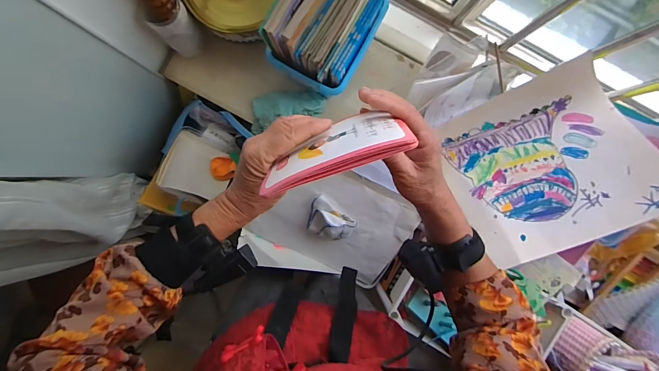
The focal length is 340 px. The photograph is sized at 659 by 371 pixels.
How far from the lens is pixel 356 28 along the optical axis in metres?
0.663

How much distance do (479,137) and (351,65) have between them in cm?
30.6

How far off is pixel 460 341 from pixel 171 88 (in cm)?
87.6

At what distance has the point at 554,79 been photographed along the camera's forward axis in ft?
2.090

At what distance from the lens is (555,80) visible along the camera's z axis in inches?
25.10

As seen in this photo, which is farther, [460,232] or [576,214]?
[576,214]

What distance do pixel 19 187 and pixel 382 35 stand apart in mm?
837

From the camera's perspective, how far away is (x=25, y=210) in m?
0.570

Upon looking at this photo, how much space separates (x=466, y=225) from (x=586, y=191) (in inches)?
13.73

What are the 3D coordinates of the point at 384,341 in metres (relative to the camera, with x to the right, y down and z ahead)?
(0.078, 0.223, 0.491)

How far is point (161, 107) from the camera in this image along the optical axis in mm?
879

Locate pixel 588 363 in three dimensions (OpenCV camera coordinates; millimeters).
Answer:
(472, 324, 633)

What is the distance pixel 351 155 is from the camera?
11.34 inches

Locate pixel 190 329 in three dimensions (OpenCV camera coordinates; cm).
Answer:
(-45.1, 46.3, 108.6)

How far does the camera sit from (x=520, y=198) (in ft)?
2.077

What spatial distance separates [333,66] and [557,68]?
0.421 m

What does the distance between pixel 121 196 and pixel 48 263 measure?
20.8 centimetres

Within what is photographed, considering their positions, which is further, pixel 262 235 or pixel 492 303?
pixel 262 235

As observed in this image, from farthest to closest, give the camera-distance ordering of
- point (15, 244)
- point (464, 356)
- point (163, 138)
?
point (163, 138), point (15, 244), point (464, 356)

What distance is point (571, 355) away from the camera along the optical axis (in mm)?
654

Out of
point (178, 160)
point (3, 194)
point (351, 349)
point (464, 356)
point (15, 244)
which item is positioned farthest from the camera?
point (178, 160)

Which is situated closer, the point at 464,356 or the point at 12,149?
the point at 464,356

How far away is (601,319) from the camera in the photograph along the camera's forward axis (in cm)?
82.5
